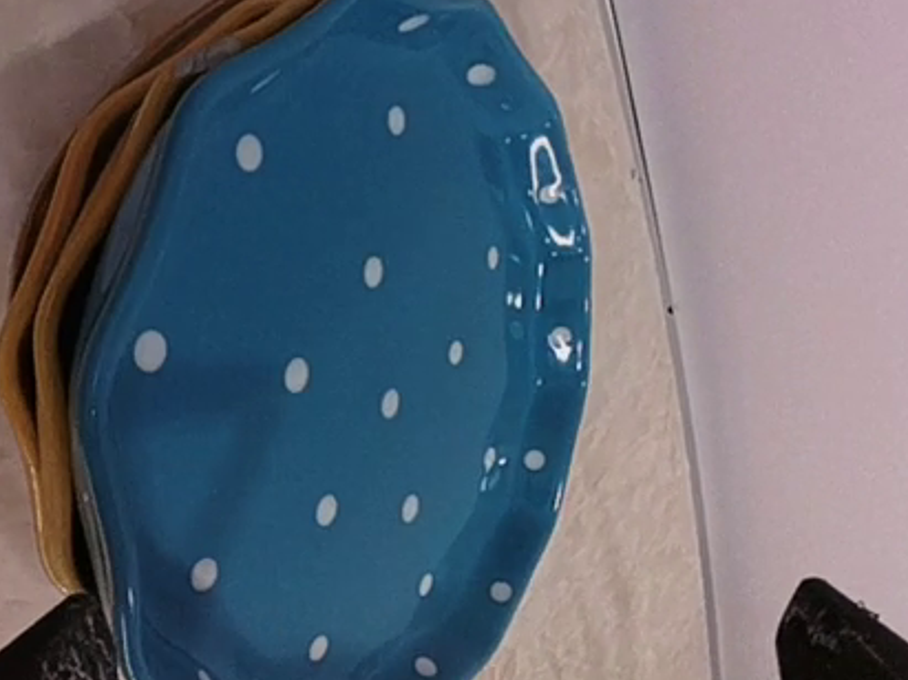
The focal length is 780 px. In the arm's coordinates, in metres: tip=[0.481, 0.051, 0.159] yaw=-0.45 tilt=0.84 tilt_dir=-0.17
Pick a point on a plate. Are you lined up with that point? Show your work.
Plate: at (332, 367)
Spot straight below the gripper: (183, 468)
Offset right in the picture ≈ 0.045 m
Offset up in the picture ≈ 0.005 m
Picture right, in the arm's axes = (cos(yaw), sin(yaw)) = (cos(-0.45), sin(-0.45)) = (0.900, -0.435)
Picture up, in the arm's axes = (-sin(yaw), cos(yaw)) = (0.435, 0.900)
Move = offset right × picture right + offset up × picture up = 0.045 × (0.900, -0.435) + 0.005 × (0.435, 0.900) = (0.043, -0.015) m
Goal = tip + move = (0.481, 0.051) + (0.043, -0.015) = (0.524, 0.036) m
Length of the move = √(0.043² + (-0.015)²) = 0.046 m
Lined up (within 0.02 m)? 0.046 ≥ 0.02, so no
